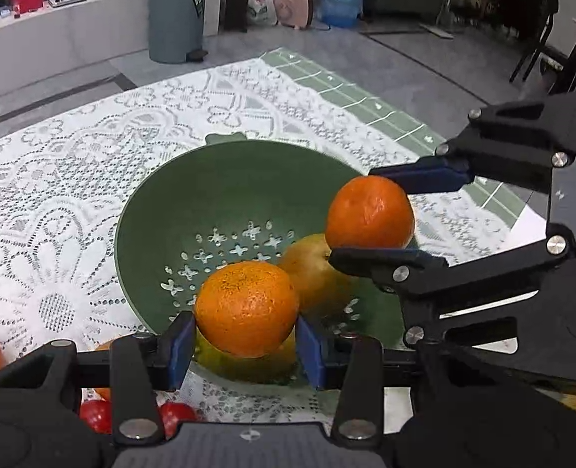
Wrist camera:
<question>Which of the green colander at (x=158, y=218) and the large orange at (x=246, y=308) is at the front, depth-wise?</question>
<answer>The large orange</answer>
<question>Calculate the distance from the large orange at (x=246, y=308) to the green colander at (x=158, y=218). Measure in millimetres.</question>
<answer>149 mm</answer>
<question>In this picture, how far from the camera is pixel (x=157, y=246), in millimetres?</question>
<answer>263 mm</answer>
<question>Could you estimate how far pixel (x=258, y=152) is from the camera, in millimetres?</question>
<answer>296 mm</answer>
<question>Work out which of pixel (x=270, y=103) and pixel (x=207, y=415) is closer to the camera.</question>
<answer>Pixel (x=207, y=415)</answer>
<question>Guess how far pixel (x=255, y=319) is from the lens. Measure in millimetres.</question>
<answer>137 mm</answer>
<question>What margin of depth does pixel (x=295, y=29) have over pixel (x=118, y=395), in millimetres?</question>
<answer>1962 mm</answer>
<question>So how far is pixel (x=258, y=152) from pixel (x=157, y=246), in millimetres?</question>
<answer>109 mm</answer>
